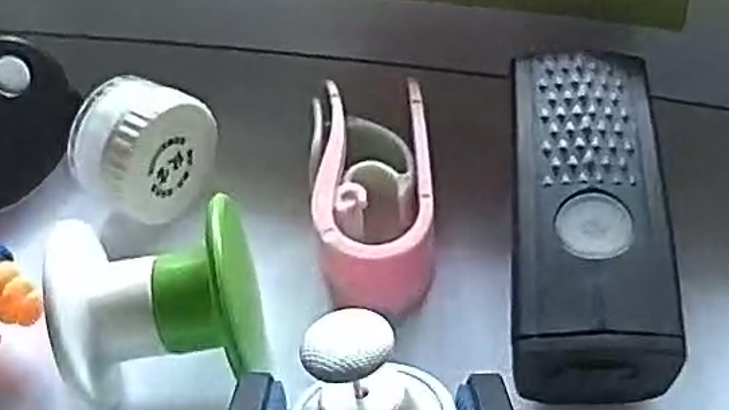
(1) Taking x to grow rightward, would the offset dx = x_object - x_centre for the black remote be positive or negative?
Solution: positive
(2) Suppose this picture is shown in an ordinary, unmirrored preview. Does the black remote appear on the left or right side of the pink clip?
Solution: right
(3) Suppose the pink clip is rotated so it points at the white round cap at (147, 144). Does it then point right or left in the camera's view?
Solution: left
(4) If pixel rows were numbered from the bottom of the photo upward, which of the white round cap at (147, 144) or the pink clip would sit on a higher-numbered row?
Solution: the white round cap
